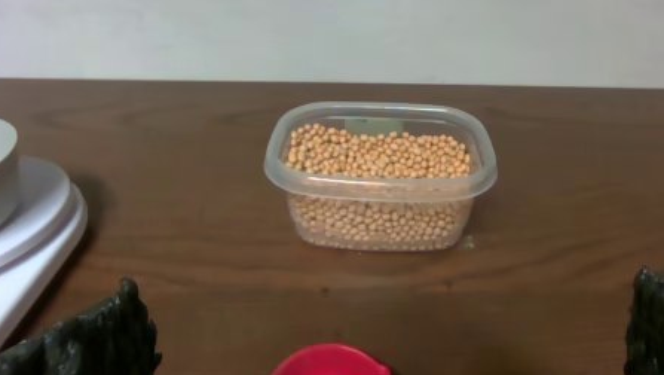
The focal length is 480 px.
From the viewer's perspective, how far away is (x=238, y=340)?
29.8cm

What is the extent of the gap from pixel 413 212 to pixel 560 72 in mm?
398

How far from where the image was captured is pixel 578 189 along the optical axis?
410 mm

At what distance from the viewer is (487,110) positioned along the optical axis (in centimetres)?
54.2

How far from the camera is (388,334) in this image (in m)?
0.29

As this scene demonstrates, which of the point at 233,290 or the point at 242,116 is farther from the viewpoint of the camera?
the point at 242,116

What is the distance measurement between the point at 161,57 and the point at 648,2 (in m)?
0.60

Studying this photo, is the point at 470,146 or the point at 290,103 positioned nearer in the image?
the point at 470,146

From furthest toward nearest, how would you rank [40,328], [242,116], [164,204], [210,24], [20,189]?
[210,24], [242,116], [164,204], [20,189], [40,328]

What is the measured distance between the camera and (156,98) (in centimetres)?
58.0

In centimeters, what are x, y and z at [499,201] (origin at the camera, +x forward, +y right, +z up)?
(39.9, 14.3, -1.2)

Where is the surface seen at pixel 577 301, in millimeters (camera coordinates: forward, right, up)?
(307, 162, -75)

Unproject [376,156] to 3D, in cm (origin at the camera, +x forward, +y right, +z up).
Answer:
(37.0, 3.5, 2.4)

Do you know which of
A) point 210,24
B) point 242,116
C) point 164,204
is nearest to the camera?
point 164,204

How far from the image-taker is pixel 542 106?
55.1 cm

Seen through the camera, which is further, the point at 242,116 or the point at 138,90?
the point at 138,90

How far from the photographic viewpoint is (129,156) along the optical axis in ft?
1.55

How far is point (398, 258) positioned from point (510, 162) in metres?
0.18

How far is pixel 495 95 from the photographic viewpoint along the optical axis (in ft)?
1.89

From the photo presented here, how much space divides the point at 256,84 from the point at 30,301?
0.37 meters

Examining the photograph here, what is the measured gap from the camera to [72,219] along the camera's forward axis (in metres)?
0.36

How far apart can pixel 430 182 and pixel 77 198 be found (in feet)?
0.87

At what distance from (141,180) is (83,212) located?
69 mm
